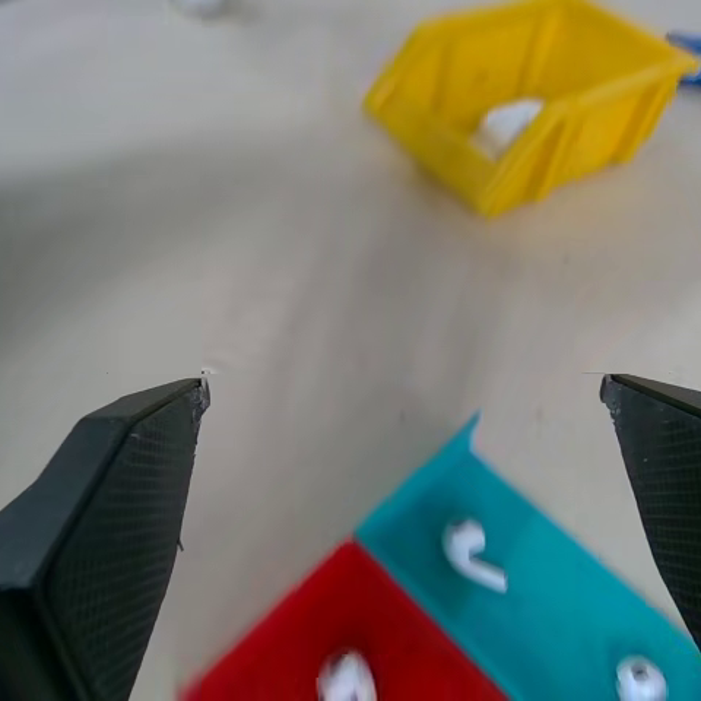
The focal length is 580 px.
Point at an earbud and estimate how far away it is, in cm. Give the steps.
Location: (465, 536)
Edges: (454, 522), (486, 587)
Size in pixels = sqrt((486 - 454)**2 + (587 - 522)**2) = 72 px
True size ~ 2.7 cm
Distance from the camera = focal length * true size / size in pixels = 580 * 2.7 / 72 = 21.8 cm
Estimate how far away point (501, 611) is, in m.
0.213
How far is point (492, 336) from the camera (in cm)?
31.3
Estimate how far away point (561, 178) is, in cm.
37.9
